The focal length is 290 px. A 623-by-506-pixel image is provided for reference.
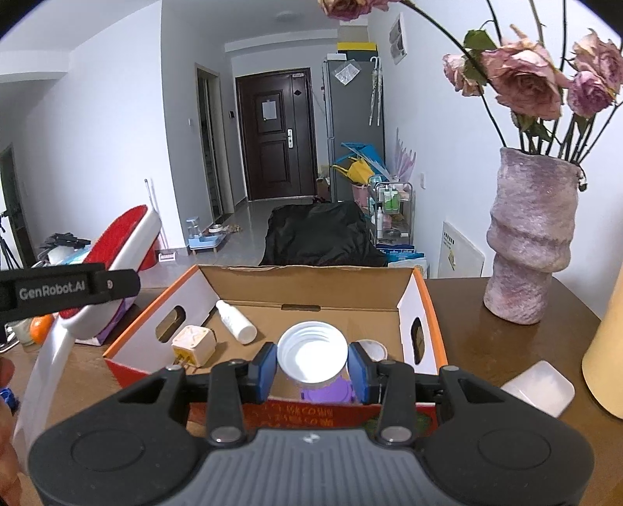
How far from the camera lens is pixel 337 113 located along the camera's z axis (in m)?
2.50

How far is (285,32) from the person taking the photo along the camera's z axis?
10.228ft

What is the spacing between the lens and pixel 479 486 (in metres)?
0.04

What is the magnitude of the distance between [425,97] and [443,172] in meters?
0.52

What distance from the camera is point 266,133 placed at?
4.18 metres

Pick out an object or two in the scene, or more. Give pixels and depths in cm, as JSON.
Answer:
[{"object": "slippery white cap", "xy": [312, 356], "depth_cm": 13.6}]

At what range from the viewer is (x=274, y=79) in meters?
3.73

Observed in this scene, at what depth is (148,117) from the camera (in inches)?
81.52

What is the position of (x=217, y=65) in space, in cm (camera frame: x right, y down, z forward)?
(-135.3, -306.5, 311.6)

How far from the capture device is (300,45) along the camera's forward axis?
339.4 cm

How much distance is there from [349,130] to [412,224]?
1337mm

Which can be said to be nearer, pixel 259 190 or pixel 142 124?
pixel 142 124

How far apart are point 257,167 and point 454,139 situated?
3.89 meters

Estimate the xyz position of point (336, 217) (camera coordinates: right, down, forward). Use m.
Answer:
(0.119, -0.324, 1.449)

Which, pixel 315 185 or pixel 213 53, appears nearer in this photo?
pixel 213 53

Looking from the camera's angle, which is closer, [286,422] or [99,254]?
[99,254]

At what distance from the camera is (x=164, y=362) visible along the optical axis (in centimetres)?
31.9

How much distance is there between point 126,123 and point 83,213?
1193 millimetres
